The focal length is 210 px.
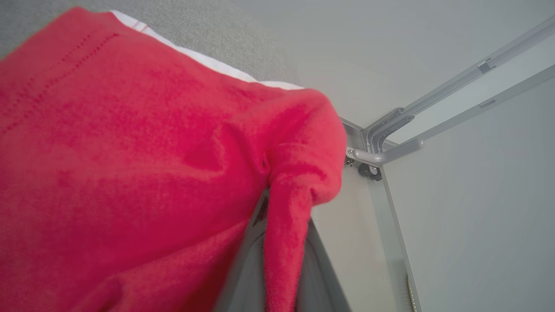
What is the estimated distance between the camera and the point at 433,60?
592 mm

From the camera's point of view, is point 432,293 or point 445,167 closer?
point 432,293

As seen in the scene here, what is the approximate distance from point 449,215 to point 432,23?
1.616ft

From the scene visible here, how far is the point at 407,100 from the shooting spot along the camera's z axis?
73.1 centimetres

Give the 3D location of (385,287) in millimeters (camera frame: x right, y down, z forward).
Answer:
(348, 373, 681)

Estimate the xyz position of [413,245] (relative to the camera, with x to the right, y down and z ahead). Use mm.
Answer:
(407, 220, 631)

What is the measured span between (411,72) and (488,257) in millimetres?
529

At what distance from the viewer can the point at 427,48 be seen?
563 mm

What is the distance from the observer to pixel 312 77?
2.110ft

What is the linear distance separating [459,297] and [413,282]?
11.1 cm

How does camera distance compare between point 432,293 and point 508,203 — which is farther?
point 432,293

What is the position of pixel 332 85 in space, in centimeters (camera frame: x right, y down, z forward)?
(17.3, -27.2, 67.1)

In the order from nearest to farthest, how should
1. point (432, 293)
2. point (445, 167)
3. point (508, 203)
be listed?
point (508, 203) < point (432, 293) < point (445, 167)

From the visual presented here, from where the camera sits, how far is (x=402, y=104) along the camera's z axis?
0.75 metres

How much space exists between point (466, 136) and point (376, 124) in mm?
293

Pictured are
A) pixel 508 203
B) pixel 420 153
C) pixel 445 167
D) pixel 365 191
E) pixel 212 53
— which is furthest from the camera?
pixel 365 191

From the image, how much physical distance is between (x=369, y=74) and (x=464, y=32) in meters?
0.24

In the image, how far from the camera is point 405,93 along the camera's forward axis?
0.70 m

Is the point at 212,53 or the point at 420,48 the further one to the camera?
the point at 420,48

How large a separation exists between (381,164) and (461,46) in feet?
1.31

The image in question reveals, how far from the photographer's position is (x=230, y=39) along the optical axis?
0.22 meters

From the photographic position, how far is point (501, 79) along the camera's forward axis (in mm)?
599

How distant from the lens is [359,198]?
802 millimetres
